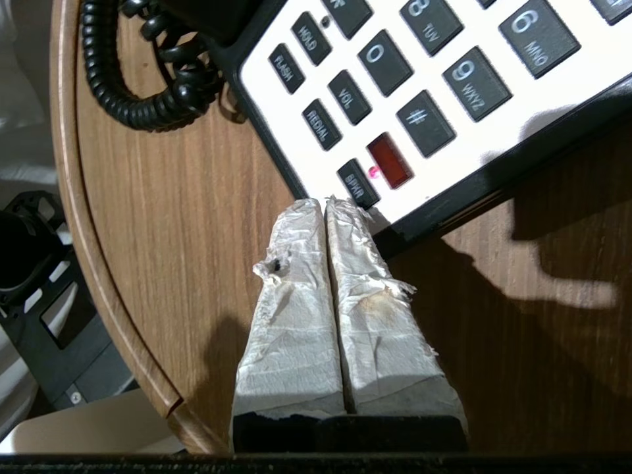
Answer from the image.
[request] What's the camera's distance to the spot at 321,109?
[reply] It's roughly 13.1 cm from the lens.
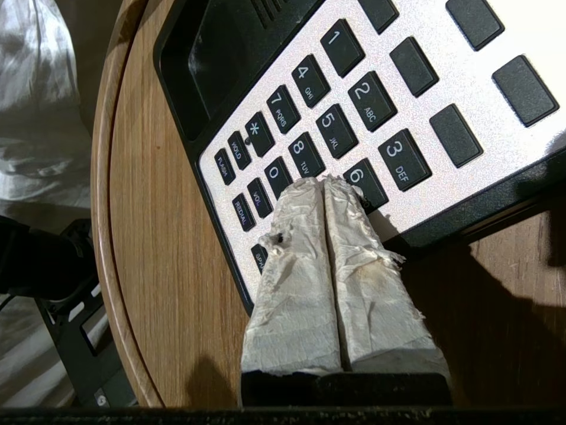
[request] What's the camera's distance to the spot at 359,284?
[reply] It's roughly 8.3 cm from the lens.
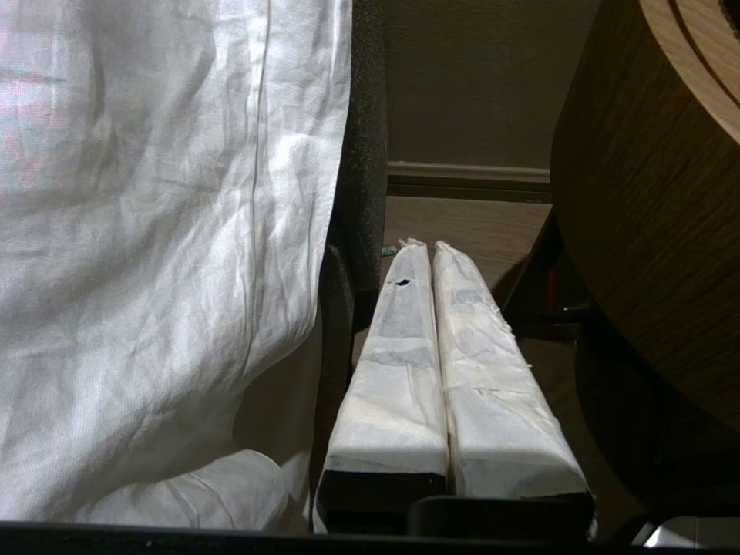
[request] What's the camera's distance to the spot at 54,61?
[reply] It's roughly 14.1 cm from the lens.
